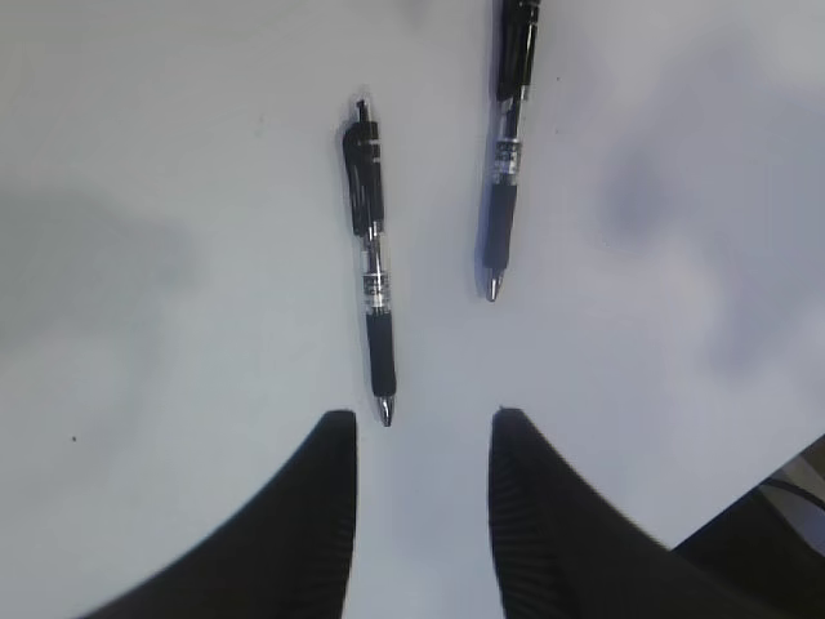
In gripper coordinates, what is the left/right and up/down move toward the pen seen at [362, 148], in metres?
left by 0.025 m, then up by 0.030 m

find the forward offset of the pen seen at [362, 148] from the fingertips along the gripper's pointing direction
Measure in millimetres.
~176 mm

